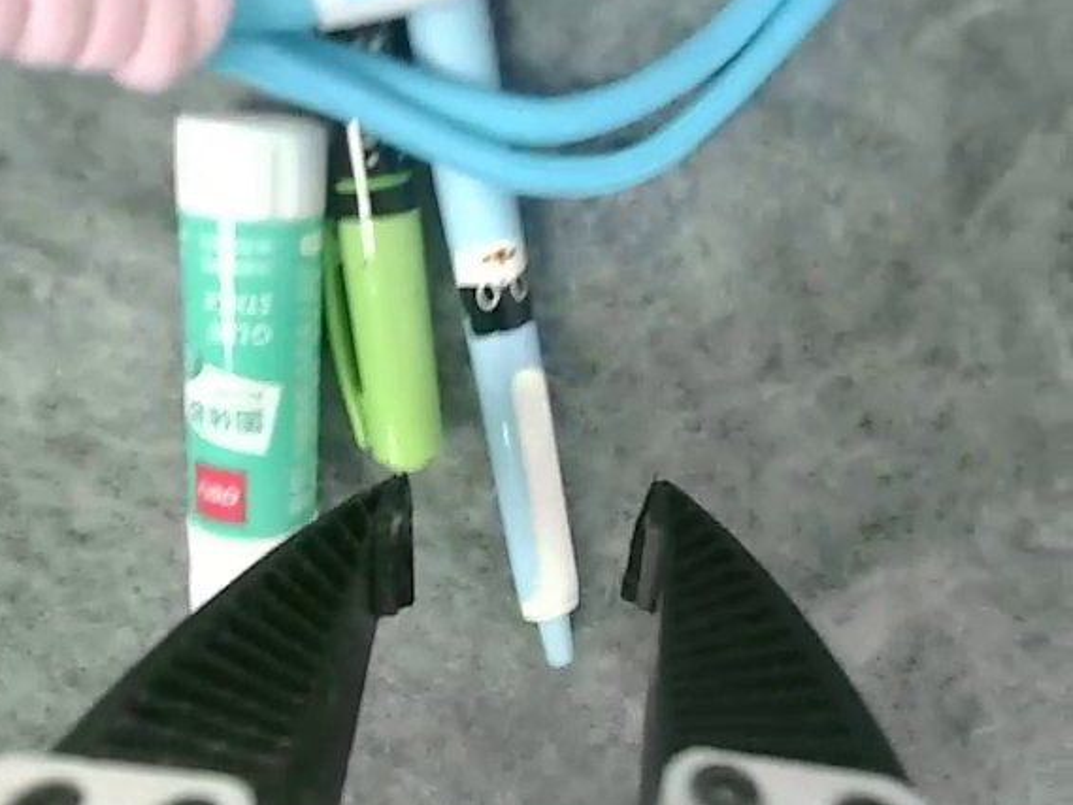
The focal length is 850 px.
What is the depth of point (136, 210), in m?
0.132
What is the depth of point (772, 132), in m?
0.132
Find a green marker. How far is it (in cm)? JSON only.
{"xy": [379, 325], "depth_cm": 13.0}
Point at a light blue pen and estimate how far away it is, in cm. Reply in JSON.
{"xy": [506, 376], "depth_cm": 13.3}
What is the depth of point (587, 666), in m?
0.164
